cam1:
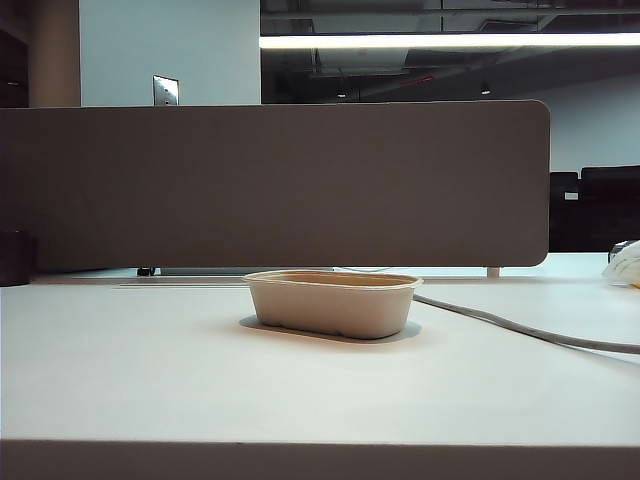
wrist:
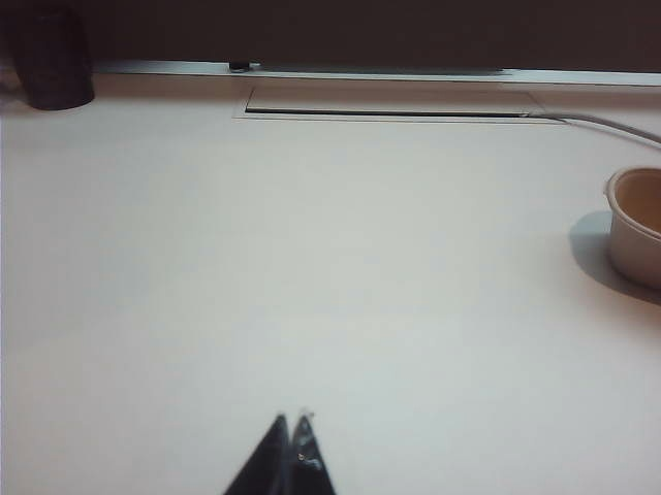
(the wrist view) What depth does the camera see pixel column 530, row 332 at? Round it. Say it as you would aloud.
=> Twenty-eight centimetres
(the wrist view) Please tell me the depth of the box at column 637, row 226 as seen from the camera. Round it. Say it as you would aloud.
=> Twenty-nine centimetres
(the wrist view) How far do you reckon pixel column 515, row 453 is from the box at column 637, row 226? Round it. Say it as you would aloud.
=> Sixteen centimetres
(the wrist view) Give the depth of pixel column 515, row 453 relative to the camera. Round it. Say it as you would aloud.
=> Twenty-two centimetres
